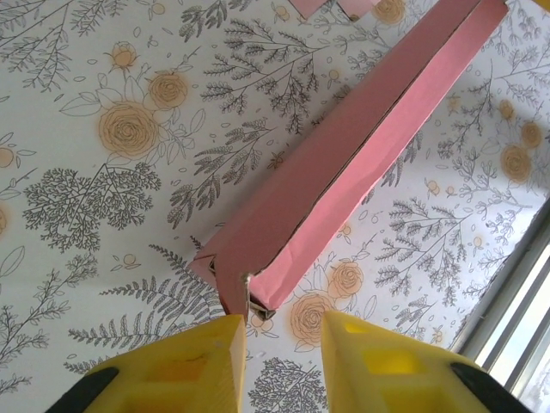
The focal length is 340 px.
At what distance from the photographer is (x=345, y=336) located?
7.5cm

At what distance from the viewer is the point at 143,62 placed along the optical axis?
0.24 m

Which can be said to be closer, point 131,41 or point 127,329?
point 127,329

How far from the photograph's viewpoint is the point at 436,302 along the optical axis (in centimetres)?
29.0

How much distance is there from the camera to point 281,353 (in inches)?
9.75

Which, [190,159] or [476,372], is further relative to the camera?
[190,159]

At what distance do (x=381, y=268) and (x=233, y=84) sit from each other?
19.2 centimetres

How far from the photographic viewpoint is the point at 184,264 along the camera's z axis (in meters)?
0.24

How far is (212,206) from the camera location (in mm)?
247

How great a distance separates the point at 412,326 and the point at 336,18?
0.28m

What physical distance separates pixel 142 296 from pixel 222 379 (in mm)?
184

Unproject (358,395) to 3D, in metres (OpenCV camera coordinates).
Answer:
(0.013, 0.031, 0.055)

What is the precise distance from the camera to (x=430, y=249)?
29.5 centimetres

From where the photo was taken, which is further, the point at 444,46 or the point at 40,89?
the point at 40,89

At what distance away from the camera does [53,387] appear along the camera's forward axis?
0.676ft

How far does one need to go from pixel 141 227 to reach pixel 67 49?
0.14 m

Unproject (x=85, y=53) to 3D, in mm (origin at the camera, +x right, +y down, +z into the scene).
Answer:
(-136, -108, 235)

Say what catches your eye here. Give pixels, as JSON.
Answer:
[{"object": "box", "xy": [344, 172]}]
